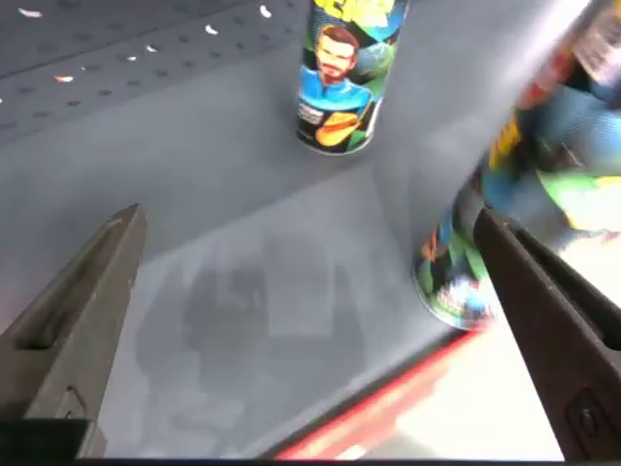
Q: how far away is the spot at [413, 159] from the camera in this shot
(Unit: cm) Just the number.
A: 34.1
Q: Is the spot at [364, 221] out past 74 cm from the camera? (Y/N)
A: N
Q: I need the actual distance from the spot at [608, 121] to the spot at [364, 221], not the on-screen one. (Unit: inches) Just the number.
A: 6.9
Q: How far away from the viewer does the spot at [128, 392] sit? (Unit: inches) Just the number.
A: 9.2
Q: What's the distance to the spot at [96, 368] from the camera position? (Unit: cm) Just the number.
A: 8.7
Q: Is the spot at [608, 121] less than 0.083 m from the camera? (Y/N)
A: N
